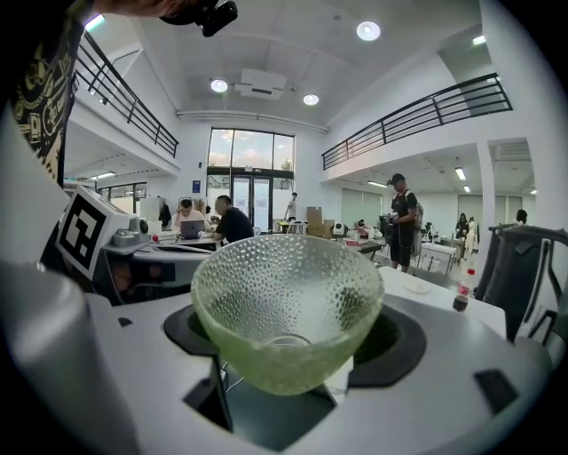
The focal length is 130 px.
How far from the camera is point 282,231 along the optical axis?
5.381m

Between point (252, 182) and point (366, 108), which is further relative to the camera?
point (252, 182)

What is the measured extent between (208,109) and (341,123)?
5.224 meters

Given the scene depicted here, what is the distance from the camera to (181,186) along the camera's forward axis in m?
4.014

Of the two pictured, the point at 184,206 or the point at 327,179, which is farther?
the point at 327,179

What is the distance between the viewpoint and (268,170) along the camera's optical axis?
5216 millimetres

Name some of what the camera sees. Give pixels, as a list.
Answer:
- cup (288,303)

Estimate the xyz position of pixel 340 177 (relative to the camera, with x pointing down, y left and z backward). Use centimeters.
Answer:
(-172.9, -192.7, -462.9)

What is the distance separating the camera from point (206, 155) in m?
4.238

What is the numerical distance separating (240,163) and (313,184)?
3135mm

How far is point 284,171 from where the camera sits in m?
5.425

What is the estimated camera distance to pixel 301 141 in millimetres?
5257

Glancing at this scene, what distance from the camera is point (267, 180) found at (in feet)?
17.342

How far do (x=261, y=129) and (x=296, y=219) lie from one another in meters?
4.108

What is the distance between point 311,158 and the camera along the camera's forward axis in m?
5.439

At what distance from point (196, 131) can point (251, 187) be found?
10.609 ft

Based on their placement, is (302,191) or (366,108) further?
(302,191)

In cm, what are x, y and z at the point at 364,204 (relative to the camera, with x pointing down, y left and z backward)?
(-99.9, -396.9, -641.4)
